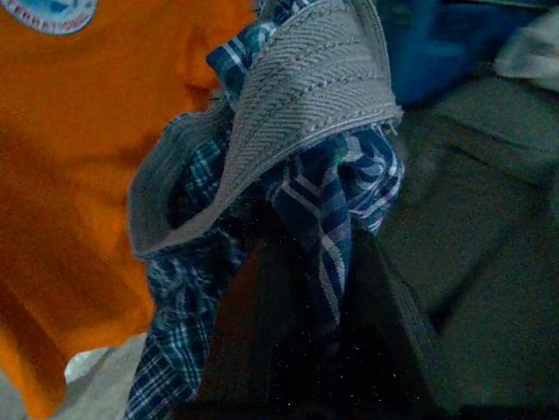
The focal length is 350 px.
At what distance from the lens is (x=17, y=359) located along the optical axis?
13.42 inches

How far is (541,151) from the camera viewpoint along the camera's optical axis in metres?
0.39

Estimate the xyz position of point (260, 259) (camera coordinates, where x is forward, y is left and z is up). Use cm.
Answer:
(6.4, 0.4, -1.0)

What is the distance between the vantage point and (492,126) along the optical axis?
0.46 m

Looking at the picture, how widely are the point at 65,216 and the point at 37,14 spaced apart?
0.18m

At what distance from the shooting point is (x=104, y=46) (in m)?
0.31

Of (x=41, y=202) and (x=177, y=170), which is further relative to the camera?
(x=41, y=202)

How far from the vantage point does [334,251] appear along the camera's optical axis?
0.07 metres

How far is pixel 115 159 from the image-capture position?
0.36 meters

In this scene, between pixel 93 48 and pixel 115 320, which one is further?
pixel 115 320

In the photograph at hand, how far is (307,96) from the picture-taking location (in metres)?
0.07

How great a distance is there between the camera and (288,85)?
0.238 ft

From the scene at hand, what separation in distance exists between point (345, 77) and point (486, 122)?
47.7 centimetres

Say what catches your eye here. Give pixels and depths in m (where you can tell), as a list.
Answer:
- cloth (297, 227): 0.074 m
- grey band (288, 115)

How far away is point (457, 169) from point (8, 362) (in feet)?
1.96

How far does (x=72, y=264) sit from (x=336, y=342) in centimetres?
39.8

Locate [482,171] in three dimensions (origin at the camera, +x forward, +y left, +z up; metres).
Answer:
(0.482, -0.279, 0.048)

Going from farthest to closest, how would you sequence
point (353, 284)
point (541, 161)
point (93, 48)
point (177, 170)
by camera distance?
point (541, 161) → point (93, 48) → point (177, 170) → point (353, 284)
